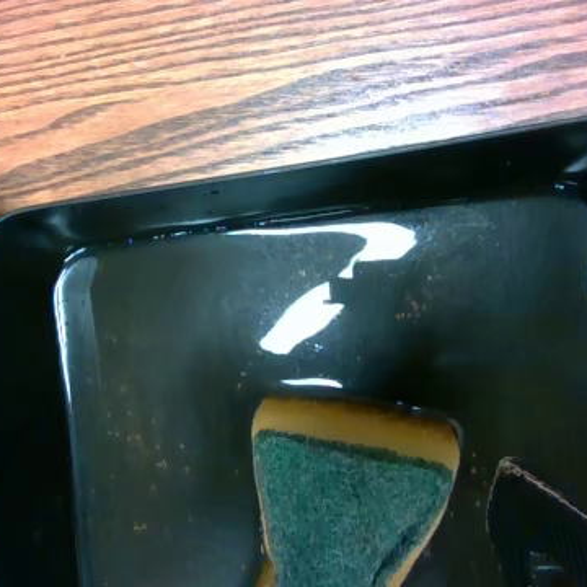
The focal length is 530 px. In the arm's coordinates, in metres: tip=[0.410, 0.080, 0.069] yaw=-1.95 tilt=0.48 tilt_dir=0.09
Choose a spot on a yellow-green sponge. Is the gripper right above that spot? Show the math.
Yellow-green sponge: at (351, 488)
Spot straight below the gripper: (276, 418)
Offset right in the image ≈ 0.020 m
Offset up in the image ≈ -0.016 m
Image right, in the arm's axes = (cos(yaw), sin(yaw)) = (cos(-1.95), sin(-1.95)) = (-0.370, -0.929)
Image up, in the arm's axes = (-sin(yaw), cos(yaw)) = (0.929, -0.370)
Move = offset right × image right + offset up × image up = 0.020 × (-0.370, -0.929) + (-0.016) × (0.929, -0.370) = (-0.022, -0.013) m
Goal = tip + move = (0.410, 0.080) + (-0.022, -0.013) = (0.388, 0.067) m
Length of the move = √((-0.022)² + (-0.013)²) = 0.026 m
Lined up (within 0.02 m)? 0.026 ≥ 0.02, so no
